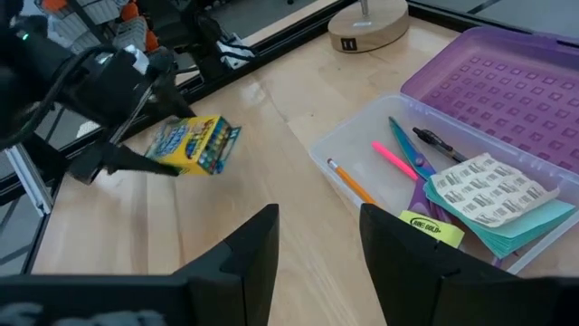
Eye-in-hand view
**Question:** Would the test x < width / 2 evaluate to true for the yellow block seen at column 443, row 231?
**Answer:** No.

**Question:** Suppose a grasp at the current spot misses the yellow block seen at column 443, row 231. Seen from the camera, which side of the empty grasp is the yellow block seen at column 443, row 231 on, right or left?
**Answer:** Right.

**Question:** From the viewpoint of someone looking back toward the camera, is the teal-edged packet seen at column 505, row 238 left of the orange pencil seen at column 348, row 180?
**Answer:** Yes.

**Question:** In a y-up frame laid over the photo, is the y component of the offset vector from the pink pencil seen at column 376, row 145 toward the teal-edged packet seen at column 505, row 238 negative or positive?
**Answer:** Negative.

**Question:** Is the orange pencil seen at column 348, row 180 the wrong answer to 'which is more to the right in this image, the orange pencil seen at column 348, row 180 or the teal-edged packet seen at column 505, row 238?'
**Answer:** Yes.

